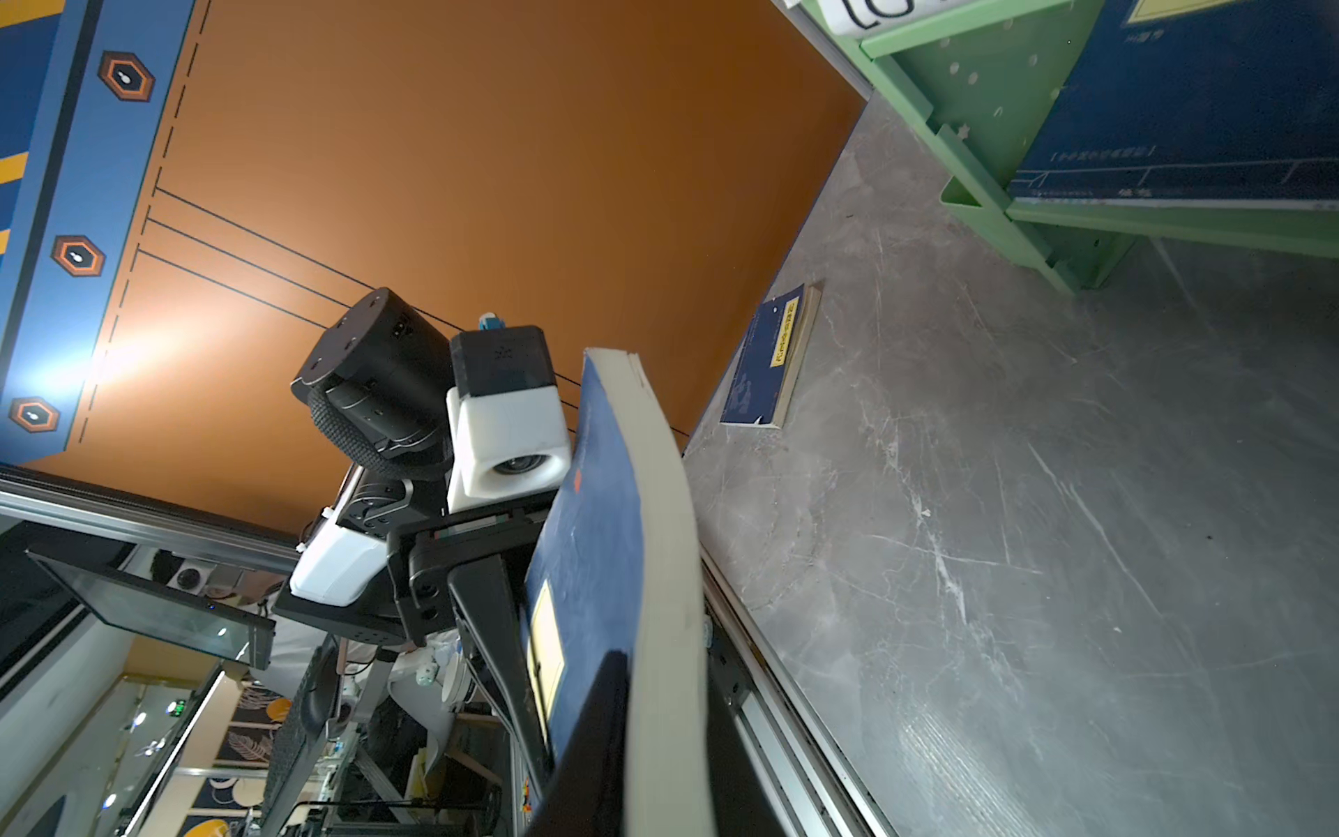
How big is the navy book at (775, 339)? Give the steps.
Real size ≈ 18.6 cm
Endpoints: (750, 425), (790, 291)
Size in the image = √((790 - 750)² + (425 - 291)²) = 140 px
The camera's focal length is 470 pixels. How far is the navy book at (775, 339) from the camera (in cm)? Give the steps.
Distance = focal length · real size / size in the image = 470 · 18.6 / 140 = 62.4 cm
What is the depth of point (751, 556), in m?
0.570
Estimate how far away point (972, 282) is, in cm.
45.0
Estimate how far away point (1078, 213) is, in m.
0.264
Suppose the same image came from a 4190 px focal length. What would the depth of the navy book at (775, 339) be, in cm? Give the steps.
Distance = focal length · real size / size in the image = 4190 · 18.6 / 140 = 556.7 cm
